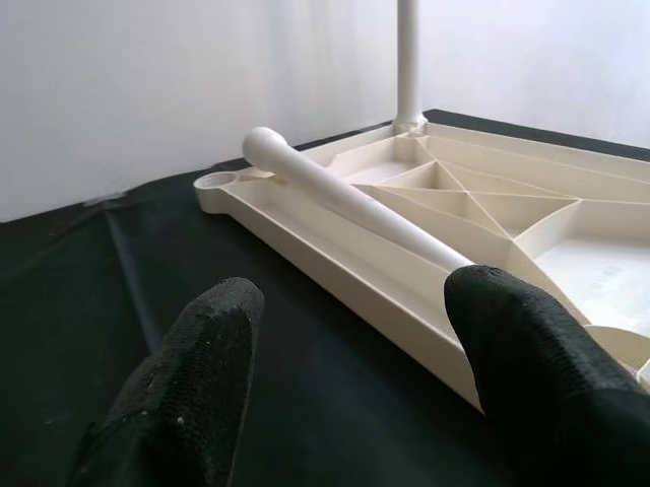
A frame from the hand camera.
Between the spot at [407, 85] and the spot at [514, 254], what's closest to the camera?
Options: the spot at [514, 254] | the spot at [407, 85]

the spot at [514, 254]

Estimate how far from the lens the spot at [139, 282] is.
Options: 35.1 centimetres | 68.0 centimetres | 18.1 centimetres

35.1 centimetres

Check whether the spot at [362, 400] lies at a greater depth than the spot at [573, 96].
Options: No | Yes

No

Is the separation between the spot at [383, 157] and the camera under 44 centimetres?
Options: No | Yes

No

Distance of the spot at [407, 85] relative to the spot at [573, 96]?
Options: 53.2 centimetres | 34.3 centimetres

53.2 centimetres

